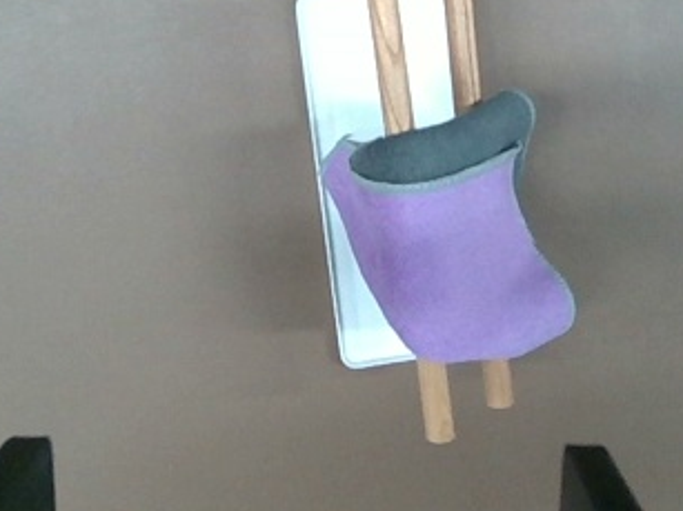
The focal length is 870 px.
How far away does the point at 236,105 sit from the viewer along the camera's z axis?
20.89 inches

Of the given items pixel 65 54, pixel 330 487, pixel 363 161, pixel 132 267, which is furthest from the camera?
pixel 330 487

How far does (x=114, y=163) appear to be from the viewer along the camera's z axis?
532 mm

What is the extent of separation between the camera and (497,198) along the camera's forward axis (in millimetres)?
444

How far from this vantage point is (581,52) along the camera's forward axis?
54.2cm

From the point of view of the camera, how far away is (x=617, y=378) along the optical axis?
0.594 meters

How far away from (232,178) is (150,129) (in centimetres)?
5.9

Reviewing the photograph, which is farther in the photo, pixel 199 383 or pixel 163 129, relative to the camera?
pixel 199 383

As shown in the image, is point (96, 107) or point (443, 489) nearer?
point (96, 107)

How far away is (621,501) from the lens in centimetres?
13.2

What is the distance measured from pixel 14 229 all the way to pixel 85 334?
0.079 m

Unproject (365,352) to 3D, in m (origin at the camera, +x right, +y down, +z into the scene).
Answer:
(0.016, 0.061, 0.562)

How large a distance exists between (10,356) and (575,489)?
1.566ft

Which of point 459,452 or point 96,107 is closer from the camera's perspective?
point 96,107

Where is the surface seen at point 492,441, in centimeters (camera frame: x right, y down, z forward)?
(10.3, 12.4, 59.6)

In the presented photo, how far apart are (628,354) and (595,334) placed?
2.9 cm

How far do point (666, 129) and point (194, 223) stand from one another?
31.3 centimetres

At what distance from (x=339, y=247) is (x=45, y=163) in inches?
7.38

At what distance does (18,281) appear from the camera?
543 mm

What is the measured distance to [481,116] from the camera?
1.413ft

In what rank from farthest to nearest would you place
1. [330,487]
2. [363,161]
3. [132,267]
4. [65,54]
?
[330,487] → [132,267] → [65,54] → [363,161]

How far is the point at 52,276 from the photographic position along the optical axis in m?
0.544

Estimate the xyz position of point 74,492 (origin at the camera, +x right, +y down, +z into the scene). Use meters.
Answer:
(-0.172, 0.151, 0.577)
